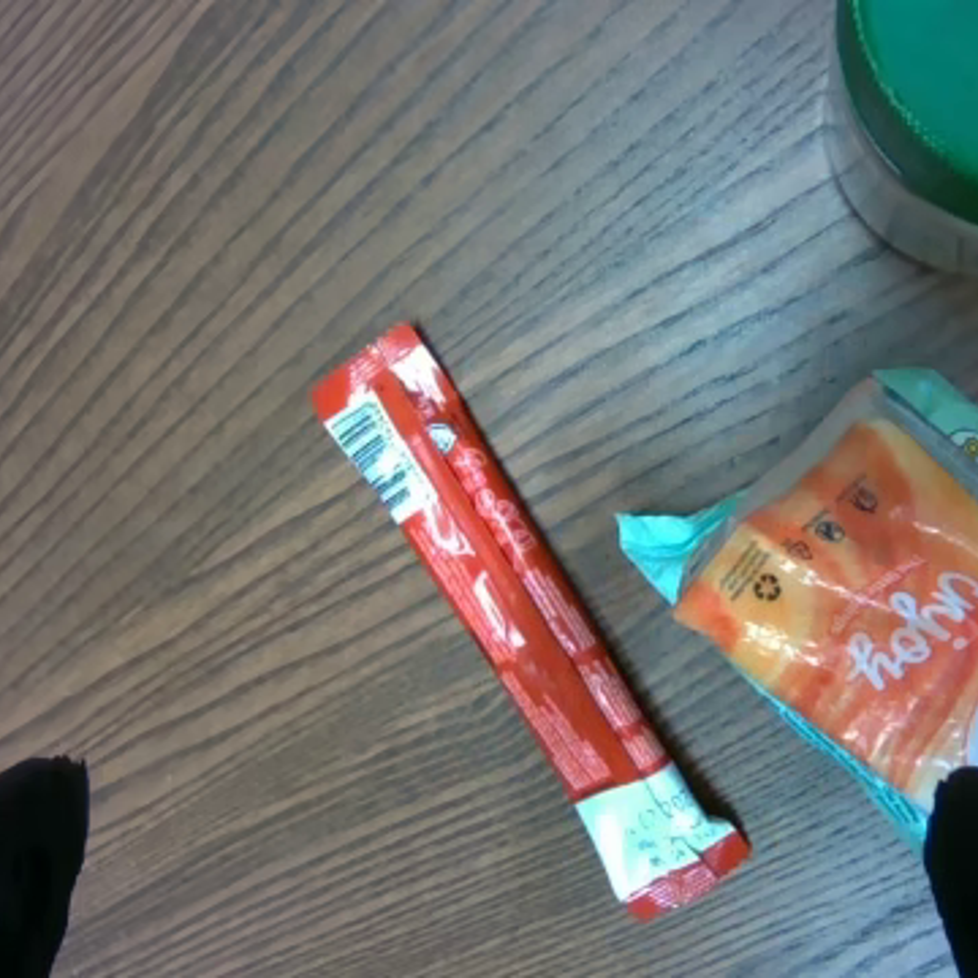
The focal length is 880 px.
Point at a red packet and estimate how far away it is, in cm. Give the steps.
Position in the image: (389, 406)
Endpoints: (353, 357), (698, 894)
Size in the image = sqrt((698 - 353)**2 + (894 - 357)**2) = 638 px
Physical size ~ 15.6 cm
Distance from the camera = focal length * physical size / size in the image = 880 * 15.6 / 638 = 21.5 cm
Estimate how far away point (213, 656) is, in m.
0.259
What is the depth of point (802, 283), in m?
0.195
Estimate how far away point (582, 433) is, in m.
0.215
